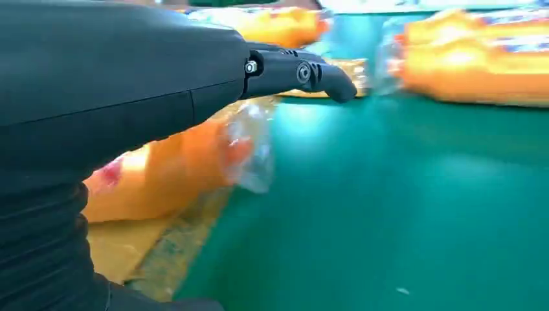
[request] Which is at a greater distance from the camera, the spot at (452, 106) or the spot at (367, 75)? Tell me briefly.
[reply] The spot at (367, 75) is further.
[request] Find the distance between the spot at (452, 106) and the spot at (367, 75). Tell me briefly.
[reply] Roughly 11 centimetres.
